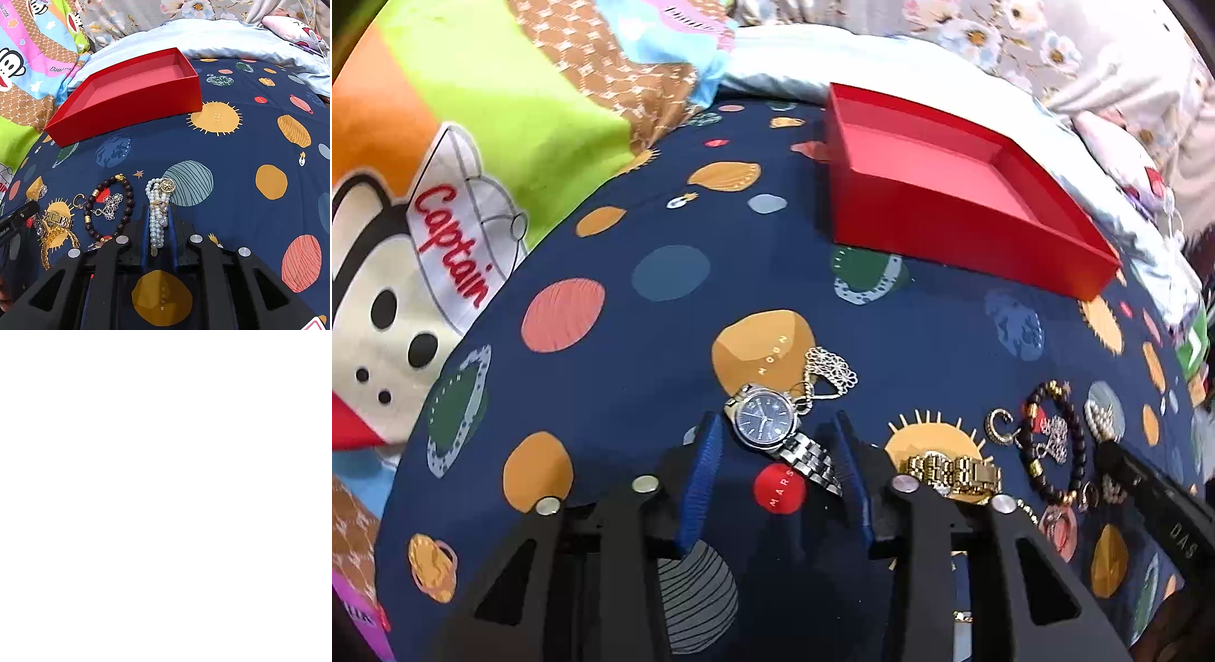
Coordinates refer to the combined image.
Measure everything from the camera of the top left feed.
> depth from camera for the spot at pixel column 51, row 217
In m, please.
Approx. 0.135 metres.
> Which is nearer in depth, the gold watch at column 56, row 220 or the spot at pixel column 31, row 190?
The gold watch at column 56, row 220.
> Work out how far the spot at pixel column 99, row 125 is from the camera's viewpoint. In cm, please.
Approx. 20.9 centimetres.
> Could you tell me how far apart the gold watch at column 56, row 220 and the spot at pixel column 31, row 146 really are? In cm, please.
Approx. 31.5 centimetres.
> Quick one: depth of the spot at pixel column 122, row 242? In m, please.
Approx. 0.073 metres.
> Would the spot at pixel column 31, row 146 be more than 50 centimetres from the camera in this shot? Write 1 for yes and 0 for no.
0
